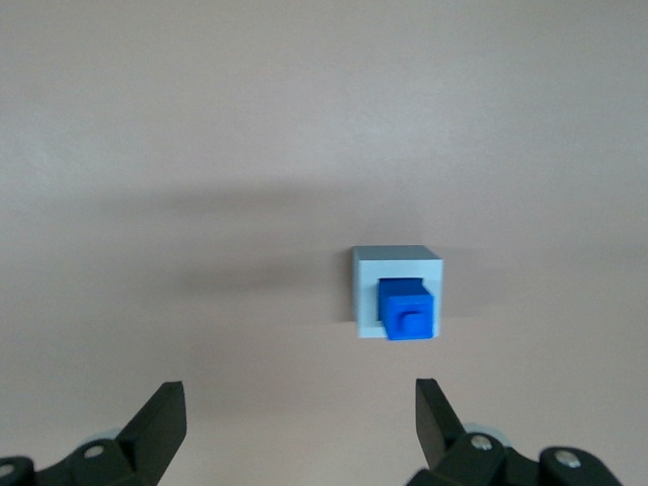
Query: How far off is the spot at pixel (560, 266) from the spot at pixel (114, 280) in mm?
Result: 583
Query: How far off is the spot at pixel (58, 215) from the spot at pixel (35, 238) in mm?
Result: 43
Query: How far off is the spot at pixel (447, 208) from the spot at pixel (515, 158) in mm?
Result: 104
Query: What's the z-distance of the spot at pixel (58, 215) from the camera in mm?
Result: 484
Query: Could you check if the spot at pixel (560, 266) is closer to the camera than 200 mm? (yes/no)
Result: no
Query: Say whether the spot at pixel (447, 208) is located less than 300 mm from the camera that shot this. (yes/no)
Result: no
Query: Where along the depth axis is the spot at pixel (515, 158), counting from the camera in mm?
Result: 482
